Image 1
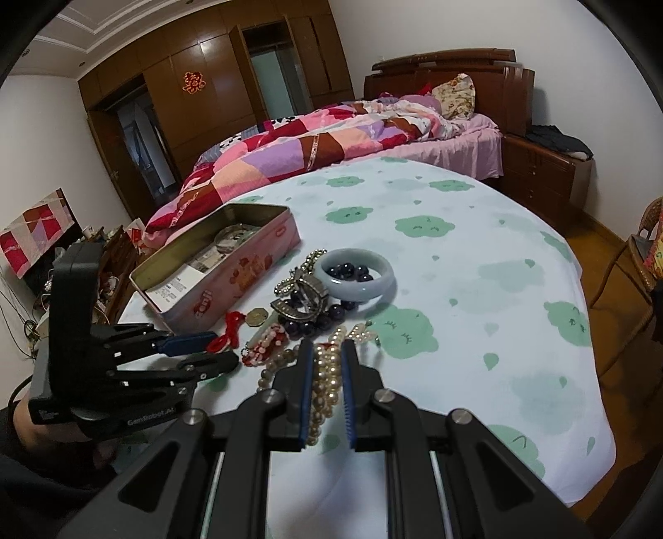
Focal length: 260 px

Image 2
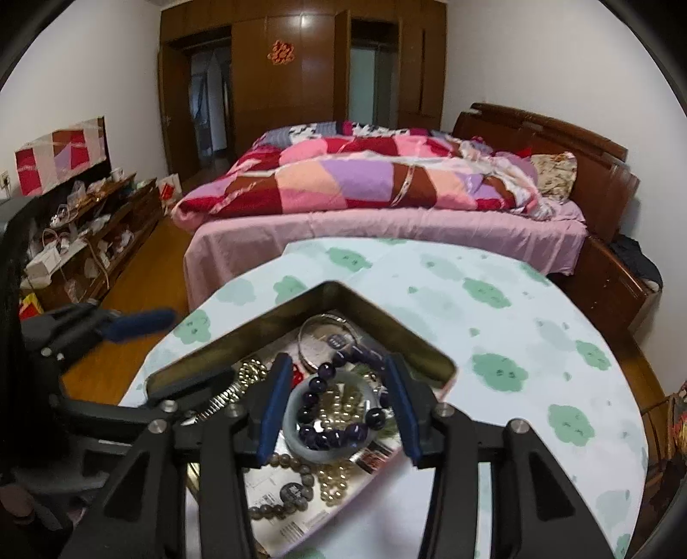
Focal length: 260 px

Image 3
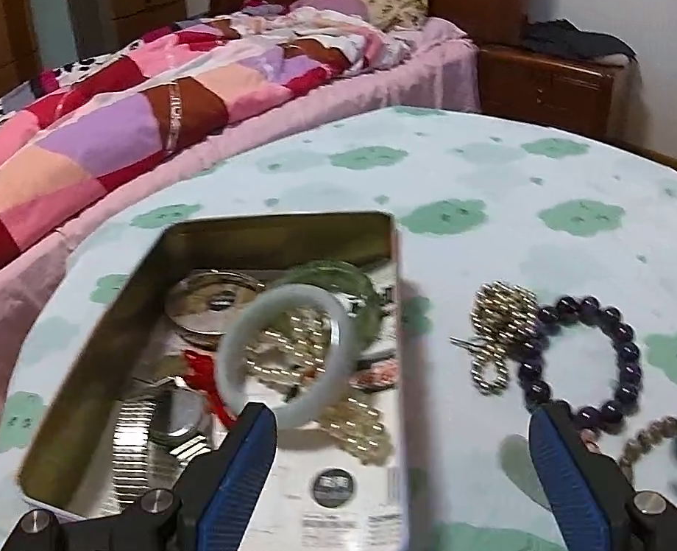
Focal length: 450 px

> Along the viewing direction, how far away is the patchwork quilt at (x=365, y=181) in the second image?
828mm.
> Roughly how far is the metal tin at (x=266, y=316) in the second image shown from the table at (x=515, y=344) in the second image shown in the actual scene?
263mm.
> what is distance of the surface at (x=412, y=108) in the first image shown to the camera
1162mm.
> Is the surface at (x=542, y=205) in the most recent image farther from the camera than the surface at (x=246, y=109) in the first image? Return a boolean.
False
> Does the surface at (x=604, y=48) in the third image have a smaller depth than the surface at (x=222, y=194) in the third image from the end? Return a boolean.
False
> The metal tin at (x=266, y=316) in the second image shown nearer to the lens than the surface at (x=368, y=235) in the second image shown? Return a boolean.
True
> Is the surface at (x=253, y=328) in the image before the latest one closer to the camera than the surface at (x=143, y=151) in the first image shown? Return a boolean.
True
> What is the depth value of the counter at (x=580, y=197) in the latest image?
325mm.
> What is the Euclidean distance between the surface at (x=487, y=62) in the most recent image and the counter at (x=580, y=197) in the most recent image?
1414mm.
